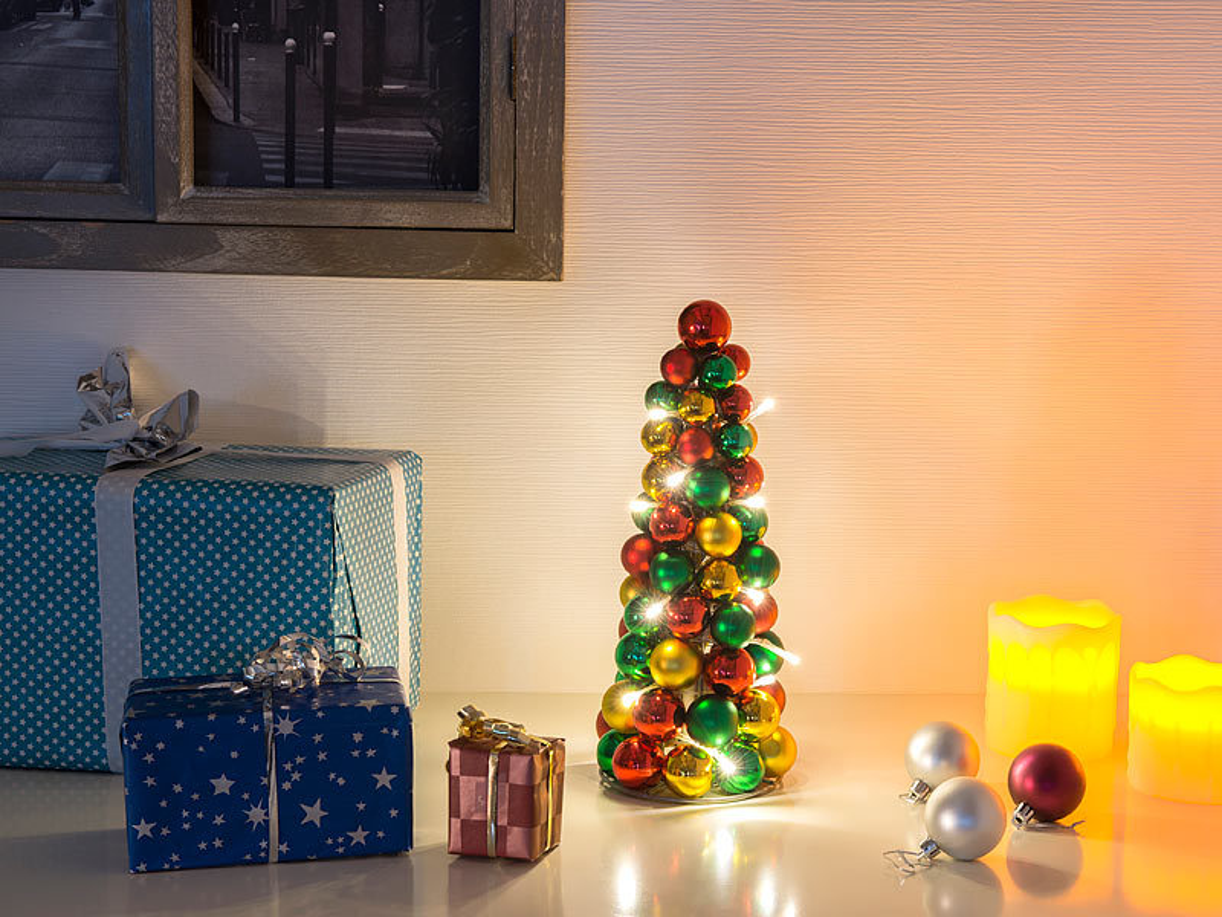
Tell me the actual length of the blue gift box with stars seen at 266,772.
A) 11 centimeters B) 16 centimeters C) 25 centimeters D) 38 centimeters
B
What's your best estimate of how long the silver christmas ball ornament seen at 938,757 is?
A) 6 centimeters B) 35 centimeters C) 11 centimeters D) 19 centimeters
A
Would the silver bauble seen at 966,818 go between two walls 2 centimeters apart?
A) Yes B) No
B
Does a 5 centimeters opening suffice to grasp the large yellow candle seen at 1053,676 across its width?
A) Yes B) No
B
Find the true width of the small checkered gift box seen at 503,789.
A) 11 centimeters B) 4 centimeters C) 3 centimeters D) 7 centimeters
D
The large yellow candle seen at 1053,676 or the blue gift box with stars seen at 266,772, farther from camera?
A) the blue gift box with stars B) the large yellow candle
B
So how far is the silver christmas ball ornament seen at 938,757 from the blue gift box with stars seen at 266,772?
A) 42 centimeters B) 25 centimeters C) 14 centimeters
A
